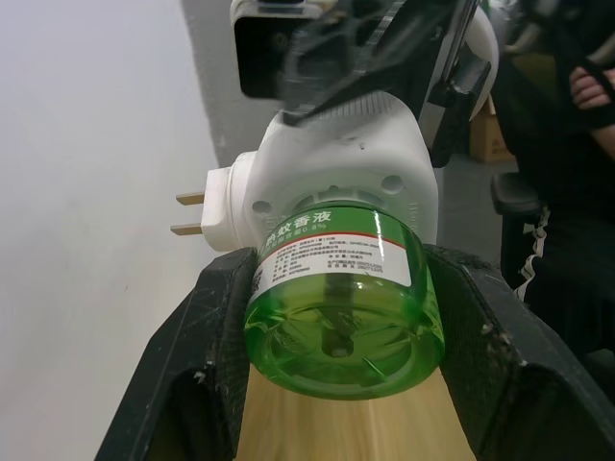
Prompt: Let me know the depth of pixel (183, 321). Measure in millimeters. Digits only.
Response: 67

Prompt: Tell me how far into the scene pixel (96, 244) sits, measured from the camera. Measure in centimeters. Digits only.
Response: 28.2

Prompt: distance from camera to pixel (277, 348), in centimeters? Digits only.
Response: 7.8

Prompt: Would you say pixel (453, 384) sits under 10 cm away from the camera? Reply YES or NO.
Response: YES

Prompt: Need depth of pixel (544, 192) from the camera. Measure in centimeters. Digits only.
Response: 93.2

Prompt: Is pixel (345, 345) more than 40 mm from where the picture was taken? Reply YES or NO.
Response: YES

